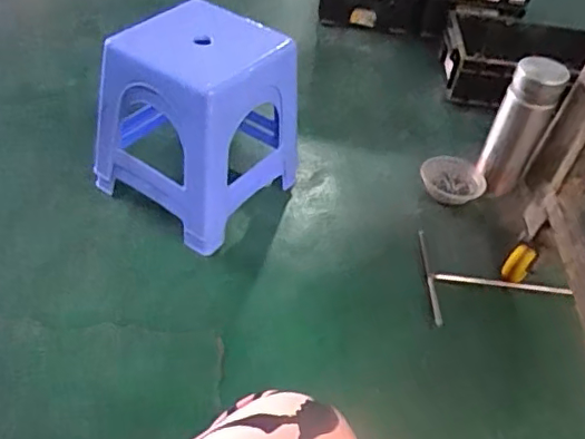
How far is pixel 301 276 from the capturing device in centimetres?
102.3

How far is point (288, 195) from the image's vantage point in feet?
3.735

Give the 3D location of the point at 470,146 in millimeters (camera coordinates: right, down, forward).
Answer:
(379, -157, 1389)

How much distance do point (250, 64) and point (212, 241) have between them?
29.0 centimetres

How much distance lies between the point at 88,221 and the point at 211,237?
0.241m

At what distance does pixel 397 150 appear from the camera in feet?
4.595

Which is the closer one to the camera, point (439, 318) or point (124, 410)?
point (124, 410)

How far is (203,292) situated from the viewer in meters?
0.977

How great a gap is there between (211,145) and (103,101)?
18.7 centimetres

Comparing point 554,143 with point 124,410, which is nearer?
point 124,410

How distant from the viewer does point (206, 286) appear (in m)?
0.985

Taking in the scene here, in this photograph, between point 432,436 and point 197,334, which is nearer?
point 432,436

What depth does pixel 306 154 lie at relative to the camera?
121.8 centimetres

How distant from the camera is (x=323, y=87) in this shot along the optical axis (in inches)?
62.11

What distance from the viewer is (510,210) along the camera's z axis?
46.60 inches

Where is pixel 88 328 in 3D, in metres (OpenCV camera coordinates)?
(-0.302, 0.161, 0.910)

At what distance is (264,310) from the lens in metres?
0.966

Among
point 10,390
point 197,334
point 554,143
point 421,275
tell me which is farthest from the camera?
point 554,143

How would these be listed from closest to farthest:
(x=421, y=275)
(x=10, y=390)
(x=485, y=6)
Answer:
(x=10, y=390) < (x=421, y=275) < (x=485, y=6)

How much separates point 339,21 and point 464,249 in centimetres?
88.4

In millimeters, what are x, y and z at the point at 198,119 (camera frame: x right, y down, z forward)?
(-138, -147, 915)

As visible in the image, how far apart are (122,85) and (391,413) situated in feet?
1.966
